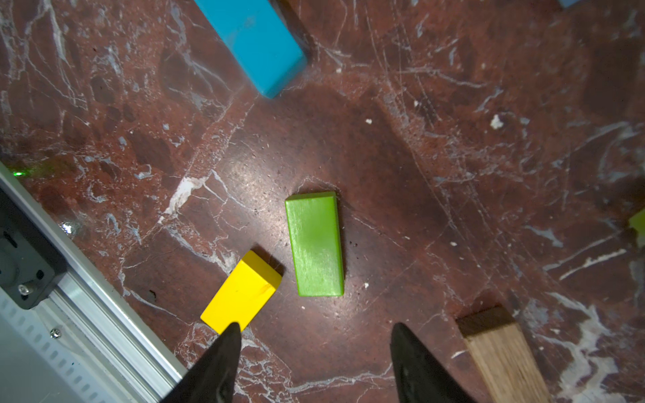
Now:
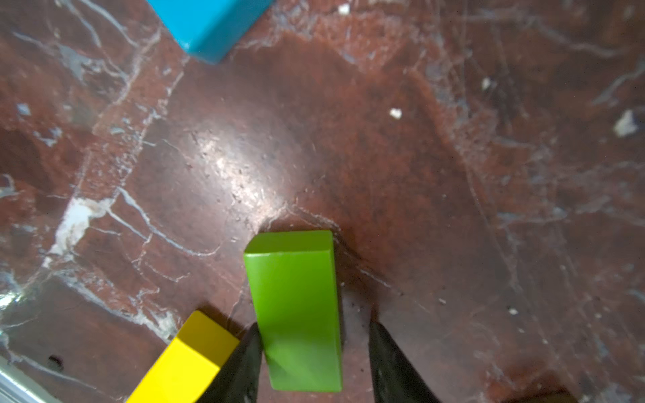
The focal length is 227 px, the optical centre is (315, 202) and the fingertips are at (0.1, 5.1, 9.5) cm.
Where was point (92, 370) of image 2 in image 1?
[176, 300]
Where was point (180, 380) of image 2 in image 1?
[241, 291]
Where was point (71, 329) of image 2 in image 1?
[167, 268]
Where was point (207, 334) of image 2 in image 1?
[258, 262]
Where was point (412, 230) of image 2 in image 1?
[383, 190]
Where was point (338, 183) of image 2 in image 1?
[338, 162]
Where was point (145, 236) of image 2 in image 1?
[223, 200]
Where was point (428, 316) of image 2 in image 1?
[399, 249]
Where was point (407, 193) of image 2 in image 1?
[378, 166]
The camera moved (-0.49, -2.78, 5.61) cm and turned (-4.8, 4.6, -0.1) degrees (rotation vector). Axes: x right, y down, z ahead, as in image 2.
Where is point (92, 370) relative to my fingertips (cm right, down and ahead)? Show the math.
In image 1: (176, 300)
Lens distortion: small
With the camera's turn undone = (176, 300) rotated by (4.8, -4.6, 0.1) degrees = (155, 282)
Shift in y = 282 − 370 = -88 px
Pixels from centre = 282 − 202 = 80 px
Depth = (focal length × move down − pixels from centre × move ahead) / shift = (227 × (-2.78) − 80 × 5.61) / (-88) = (-631.06 − 448.8) / (-88) = -1079.86 / (-88) = 12.3 cm
Right of the camera ≈ -12.1 cm
Down from the camera ≈ 8.5 cm
From the fingertips = (right, down, depth) − fingertips = (-12.1, 8.5, 12.3) − (0.1, 5.1, 9.5) = (-12.2, 3.4, 2.8) cm
Is that point where the fingertips would close? no
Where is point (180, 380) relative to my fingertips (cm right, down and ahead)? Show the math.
In image 1: (241, 291)
Lens distortion: small
With the camera's turn undone = (241, 291) rotated by (4.8, -4.6, 0.1) degrees = (223, 272)
Shift in y = 272 − 380 = -108 px
Pixels from centre = 272 − 202 = 70 px
Depth = (focal length × move down − pixels from centre × move ahead) / shift = (227 × (-2.78) − 70 × 5.61) / (-108) = (-631.06 − 392.7) / (-108) = -1023.76 / (-108) = 9.5 cm
Right of the camera ≈ -5.6 cm
Down from the camera ≈ 6.9 cm
From the fingertips = (right, down, depth) − fingertips = (-5.6, 6.9, 9.5) − (0.1, 5.1, 9.5) = (-5.7, 1.8, 0.0) cm
Is that point where the fingertips would close? no
